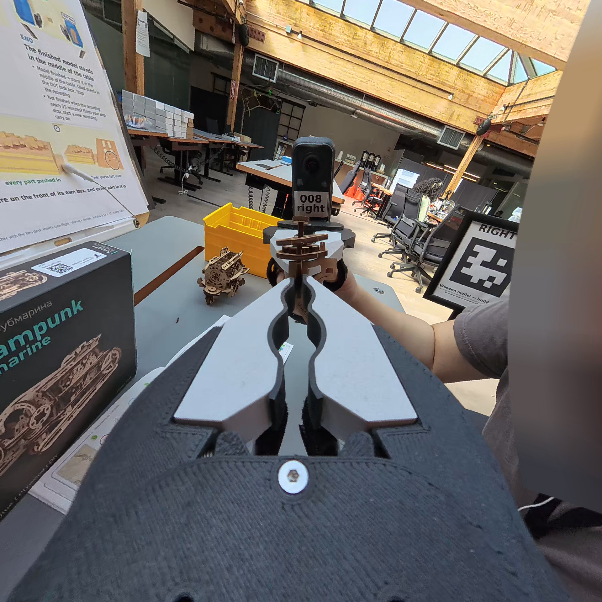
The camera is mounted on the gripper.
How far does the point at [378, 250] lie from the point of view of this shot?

About 4.085 metres.

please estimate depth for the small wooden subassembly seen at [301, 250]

0.142 metres or so.

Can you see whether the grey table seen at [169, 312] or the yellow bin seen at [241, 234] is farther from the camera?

The yellow bin lies farther out.

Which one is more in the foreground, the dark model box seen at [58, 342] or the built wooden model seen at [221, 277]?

Pretty sure it's the dark model box.

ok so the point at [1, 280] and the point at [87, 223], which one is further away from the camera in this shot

The point at [87, 223] is further away.

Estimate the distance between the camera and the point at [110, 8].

The depth is 4.172 metres.

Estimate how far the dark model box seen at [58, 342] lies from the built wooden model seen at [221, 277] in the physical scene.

0.291 metres

